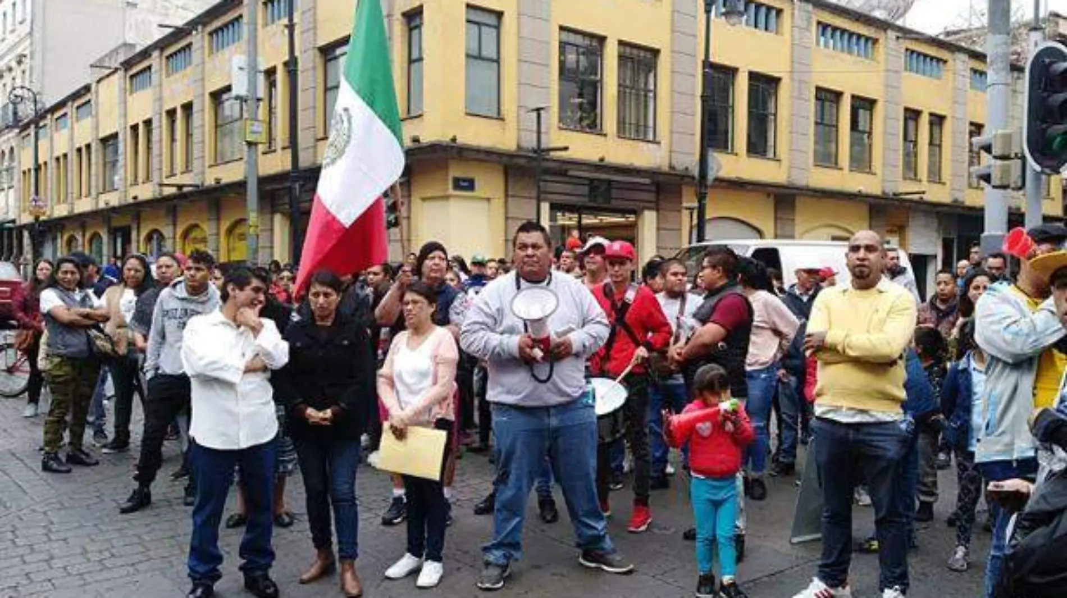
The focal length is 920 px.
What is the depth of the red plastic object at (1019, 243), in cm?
462.1
